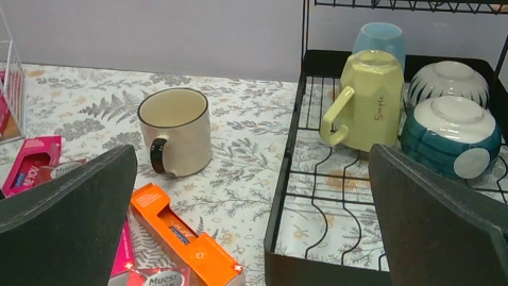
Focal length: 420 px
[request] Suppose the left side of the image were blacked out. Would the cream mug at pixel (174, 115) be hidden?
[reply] yes
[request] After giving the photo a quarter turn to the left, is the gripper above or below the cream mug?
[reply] above
